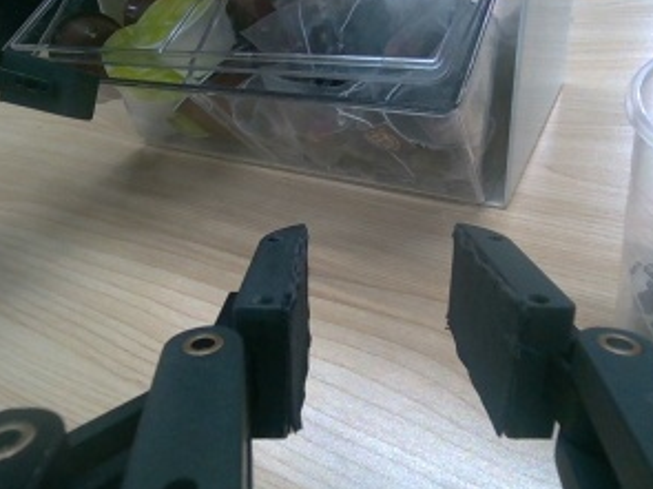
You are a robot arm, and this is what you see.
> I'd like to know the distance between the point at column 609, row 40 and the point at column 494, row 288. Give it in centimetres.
roughly 31.8 cm
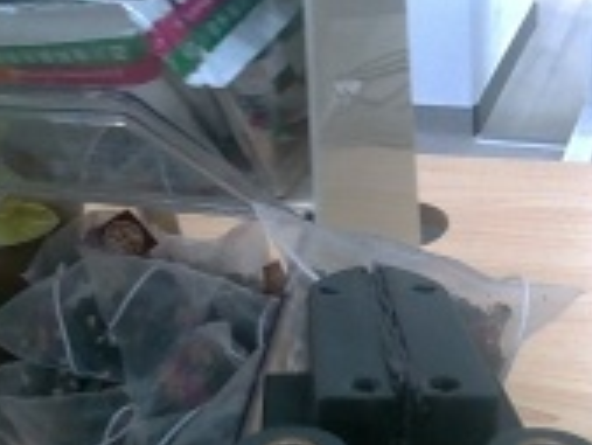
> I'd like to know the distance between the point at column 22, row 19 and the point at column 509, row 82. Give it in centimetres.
roughly 200.8 cm
